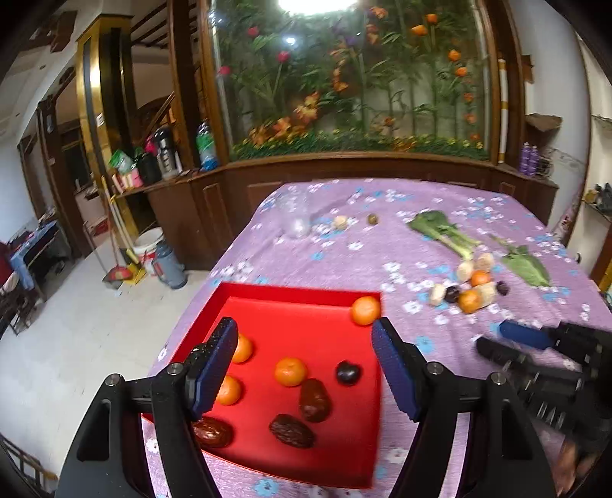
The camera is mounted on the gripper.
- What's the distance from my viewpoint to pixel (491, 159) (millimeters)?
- 1086 millimeters or so.
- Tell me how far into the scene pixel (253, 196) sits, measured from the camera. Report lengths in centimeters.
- Approximately 147.3 centimeters.
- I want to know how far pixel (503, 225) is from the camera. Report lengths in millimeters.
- It's about 457 millimeters away.
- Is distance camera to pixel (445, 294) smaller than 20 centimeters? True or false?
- False
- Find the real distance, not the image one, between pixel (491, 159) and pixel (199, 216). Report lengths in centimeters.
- I'd say 199.2 centimeters.
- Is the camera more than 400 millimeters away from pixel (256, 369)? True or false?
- False
